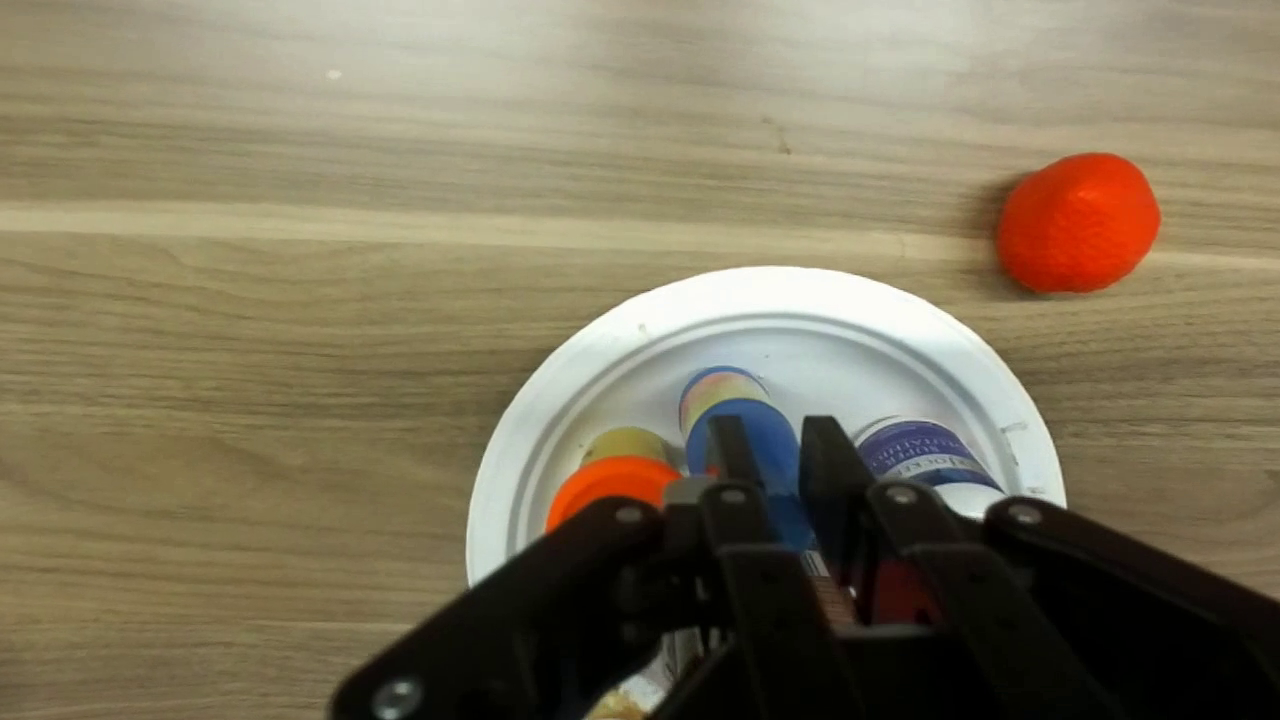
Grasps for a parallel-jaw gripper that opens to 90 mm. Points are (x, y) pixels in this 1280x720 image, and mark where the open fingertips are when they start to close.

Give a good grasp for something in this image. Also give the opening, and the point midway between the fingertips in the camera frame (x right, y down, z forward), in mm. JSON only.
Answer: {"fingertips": [[1037, 322], [1079, 120]], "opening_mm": 67, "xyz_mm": [138, -47, 245]}

